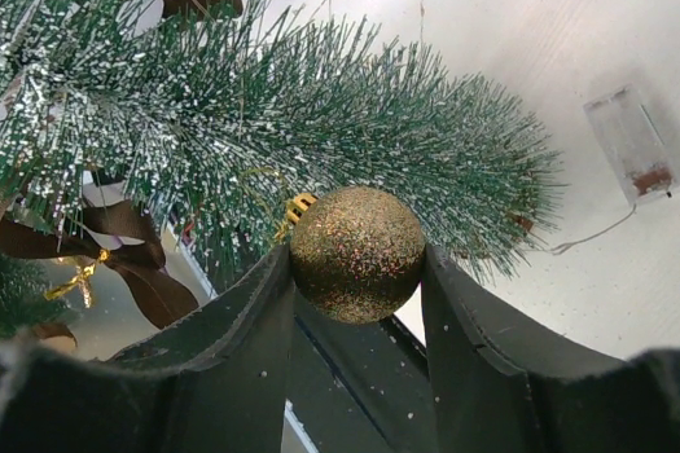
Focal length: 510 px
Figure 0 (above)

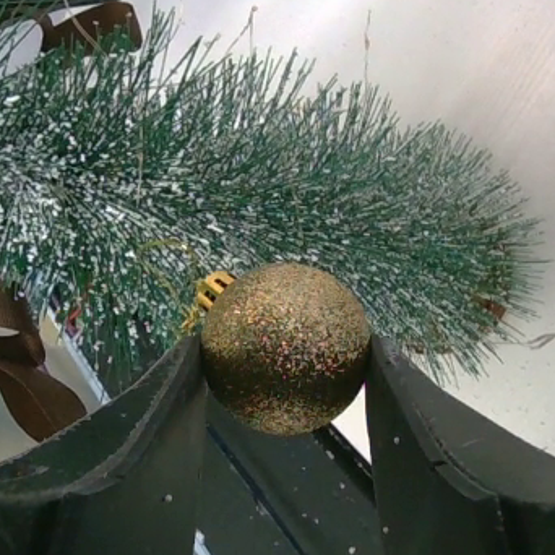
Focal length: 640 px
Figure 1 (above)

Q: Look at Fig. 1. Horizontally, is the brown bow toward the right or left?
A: left
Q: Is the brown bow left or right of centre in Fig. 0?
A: left
